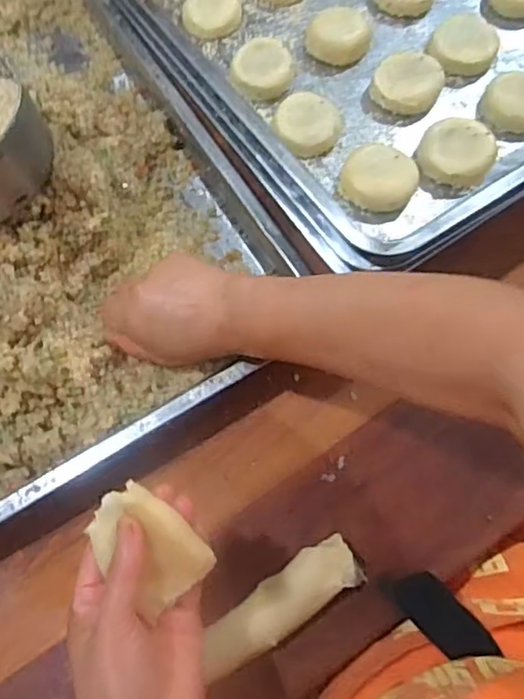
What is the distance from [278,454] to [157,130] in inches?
12.86

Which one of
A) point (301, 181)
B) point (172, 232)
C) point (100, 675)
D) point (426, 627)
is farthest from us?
point (172, 232)

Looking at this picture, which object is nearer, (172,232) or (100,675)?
(100,675)

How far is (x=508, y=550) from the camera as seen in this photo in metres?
0.520

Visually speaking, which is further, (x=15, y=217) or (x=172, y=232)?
(x=172, y=232)

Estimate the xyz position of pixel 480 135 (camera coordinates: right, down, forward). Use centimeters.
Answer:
(18.6, -19.0, 53.6)

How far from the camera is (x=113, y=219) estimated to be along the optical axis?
531 millimetres

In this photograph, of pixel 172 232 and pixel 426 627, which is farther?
pixel 172 232

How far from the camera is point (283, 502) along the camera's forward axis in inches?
20.09

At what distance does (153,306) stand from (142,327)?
0.018 m

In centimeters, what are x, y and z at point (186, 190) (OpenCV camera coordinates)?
(-7.6, -16.1, 59.0)

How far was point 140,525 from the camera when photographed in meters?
0.369

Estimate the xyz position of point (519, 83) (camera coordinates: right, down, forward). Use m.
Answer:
(0.230, -0.245, 0.555)

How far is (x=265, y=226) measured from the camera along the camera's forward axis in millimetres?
532

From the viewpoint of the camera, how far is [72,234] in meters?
0.517

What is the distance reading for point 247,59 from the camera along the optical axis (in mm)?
556

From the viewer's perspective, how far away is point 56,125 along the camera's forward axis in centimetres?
52.3

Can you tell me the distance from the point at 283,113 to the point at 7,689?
0.497 metres

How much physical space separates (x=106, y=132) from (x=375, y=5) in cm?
31.2

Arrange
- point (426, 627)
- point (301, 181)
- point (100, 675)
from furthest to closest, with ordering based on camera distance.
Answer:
point (301, 181), point (426, 627), point (100, 675)

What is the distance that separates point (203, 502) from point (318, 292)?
0.640 ft

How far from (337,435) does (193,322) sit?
15.1 cm

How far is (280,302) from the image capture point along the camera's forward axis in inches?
17.34
